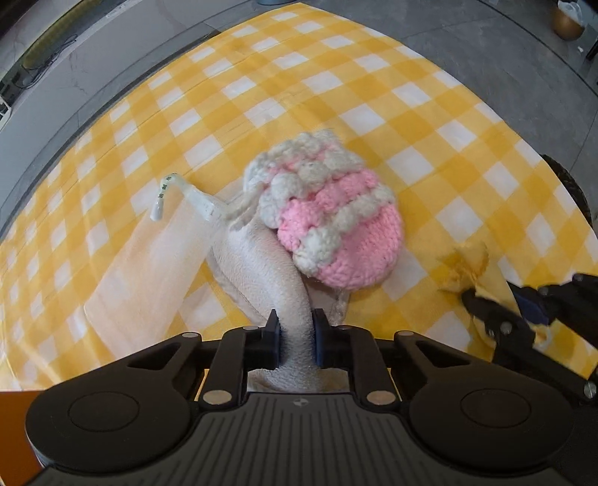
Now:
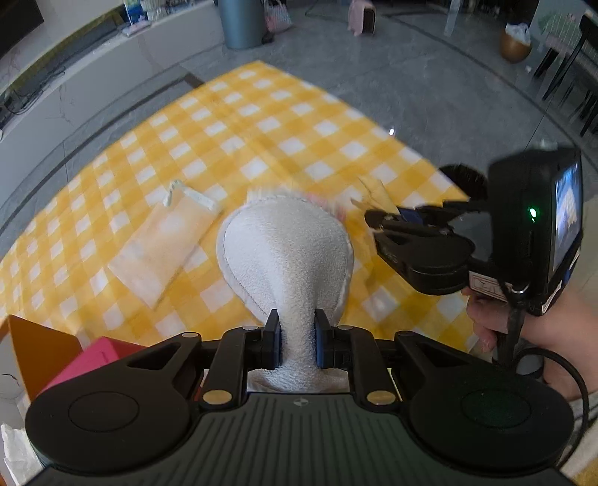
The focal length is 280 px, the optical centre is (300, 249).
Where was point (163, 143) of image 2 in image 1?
[162, 112]
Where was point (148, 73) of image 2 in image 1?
[170, 33]
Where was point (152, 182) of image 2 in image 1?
[142, 174]
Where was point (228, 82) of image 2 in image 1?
[258, 25]
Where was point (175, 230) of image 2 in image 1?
[172, 260]
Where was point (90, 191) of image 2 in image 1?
[68, 186]
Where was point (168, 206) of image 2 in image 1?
[157, 219]
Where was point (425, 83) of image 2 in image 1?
[483, 51]
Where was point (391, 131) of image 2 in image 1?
hidden
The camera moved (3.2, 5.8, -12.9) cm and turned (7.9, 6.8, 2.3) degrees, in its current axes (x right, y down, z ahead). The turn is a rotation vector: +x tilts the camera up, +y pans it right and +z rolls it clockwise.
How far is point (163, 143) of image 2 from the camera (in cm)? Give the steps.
In image 1: (162, 112)
Lens distortion: too large to triangulate
Depth by eye ≈ 35.9 cm
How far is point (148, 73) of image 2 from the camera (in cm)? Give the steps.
In image 1: (170, 33)
Lens distortion: too large to triangulate
Depth by eye ≈ 115.3 cm
